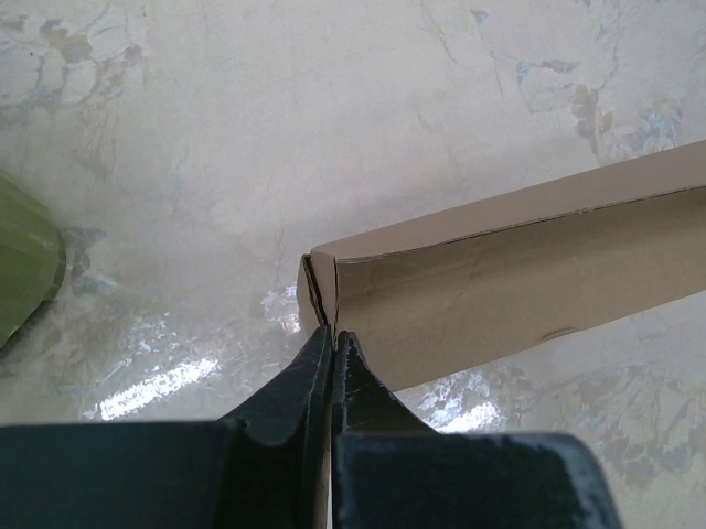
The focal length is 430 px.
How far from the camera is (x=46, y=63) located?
0.356 metres

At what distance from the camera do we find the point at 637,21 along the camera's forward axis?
44.8 centimetres

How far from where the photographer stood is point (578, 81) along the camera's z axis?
42.3 centimetres

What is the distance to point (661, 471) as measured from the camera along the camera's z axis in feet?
1.162

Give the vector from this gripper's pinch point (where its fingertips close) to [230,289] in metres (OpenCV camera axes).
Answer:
(-0.094, -0.008, 0.190)

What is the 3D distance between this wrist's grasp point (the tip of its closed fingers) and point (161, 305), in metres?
0.231

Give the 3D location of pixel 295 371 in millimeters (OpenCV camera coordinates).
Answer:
(-16, 25, 103)

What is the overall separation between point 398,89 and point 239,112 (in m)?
0.145

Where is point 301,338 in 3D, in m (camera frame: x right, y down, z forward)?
(-0.046, 0.056, 0.338)

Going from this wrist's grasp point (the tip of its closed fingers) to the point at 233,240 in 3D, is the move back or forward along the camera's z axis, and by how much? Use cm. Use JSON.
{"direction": "forward", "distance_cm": 19.8}

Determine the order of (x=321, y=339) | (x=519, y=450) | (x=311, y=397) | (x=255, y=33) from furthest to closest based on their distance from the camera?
(x=255, y=33) > (x=321, y=339) > (x=311, y=397) > (x=519, y=450)

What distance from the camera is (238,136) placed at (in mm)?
365

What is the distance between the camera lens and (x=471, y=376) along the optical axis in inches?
13.76

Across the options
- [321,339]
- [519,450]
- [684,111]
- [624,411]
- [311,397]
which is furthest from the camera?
[684,111]

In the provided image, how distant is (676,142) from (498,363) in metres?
0.296

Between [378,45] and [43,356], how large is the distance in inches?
15.00

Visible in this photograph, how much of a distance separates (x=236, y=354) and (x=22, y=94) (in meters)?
0.277

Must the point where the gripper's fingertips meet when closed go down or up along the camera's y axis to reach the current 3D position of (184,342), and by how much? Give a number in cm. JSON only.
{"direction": "down", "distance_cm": 3.2}

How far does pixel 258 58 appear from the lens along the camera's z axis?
382mm

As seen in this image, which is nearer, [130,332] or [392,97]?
[130,332]

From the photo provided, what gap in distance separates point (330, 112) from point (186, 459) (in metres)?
0.378

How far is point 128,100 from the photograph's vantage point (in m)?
0.359

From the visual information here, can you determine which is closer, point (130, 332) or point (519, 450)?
point (519, 450)

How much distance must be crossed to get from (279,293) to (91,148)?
19.5 cm

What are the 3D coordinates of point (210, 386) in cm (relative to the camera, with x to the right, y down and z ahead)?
(-11.3, 8.9, 32.2)

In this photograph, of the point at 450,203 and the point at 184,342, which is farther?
the point at 450,203

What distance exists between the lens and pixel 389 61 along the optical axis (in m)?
0.399
